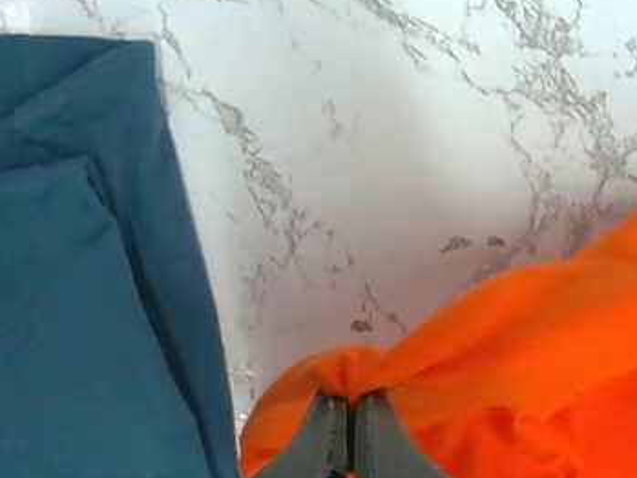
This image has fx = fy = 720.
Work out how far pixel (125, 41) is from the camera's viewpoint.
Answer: 35.3 centimeters
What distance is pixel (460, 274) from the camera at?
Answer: 35.2 centimeters
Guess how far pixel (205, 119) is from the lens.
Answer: 35.6 centimeters
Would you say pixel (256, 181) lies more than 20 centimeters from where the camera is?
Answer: Yes
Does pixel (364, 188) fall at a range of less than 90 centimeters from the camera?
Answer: Yes
